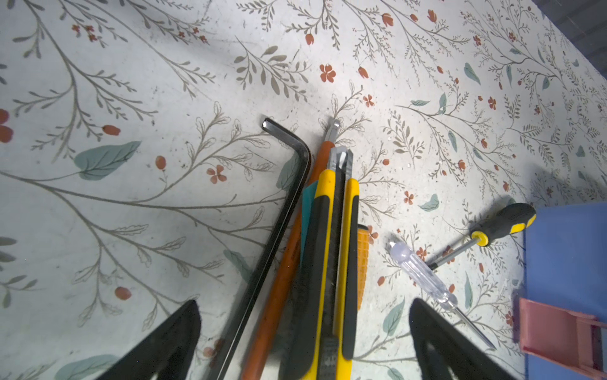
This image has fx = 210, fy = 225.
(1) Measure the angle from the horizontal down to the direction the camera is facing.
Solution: ~68 deg.
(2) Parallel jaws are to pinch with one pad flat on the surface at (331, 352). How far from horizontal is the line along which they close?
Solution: ~83 deg.
